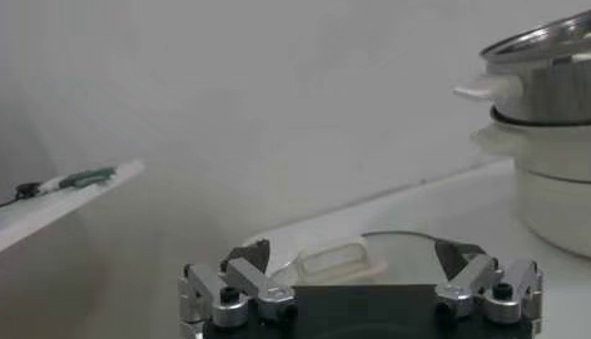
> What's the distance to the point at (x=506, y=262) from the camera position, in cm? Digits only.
43.3
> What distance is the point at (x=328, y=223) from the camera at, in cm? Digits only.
71.1
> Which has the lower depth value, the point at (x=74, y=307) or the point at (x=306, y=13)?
point at (x=306, y=13)
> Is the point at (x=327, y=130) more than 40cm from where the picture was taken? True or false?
true
